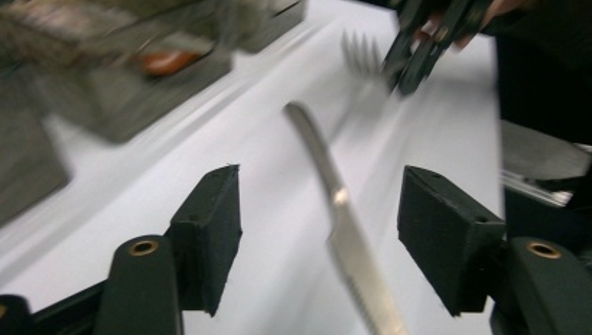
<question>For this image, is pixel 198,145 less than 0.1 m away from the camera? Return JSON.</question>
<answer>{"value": false}</answer>
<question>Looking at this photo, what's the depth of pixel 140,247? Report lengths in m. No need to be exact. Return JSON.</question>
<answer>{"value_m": 0.07}</answer>
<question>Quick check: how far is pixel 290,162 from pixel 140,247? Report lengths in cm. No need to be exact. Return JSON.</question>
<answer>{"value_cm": 17}</answer>
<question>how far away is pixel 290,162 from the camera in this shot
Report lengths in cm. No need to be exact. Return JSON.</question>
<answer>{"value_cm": 24}</answer>
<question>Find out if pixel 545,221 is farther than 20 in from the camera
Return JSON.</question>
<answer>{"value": false}</answer>
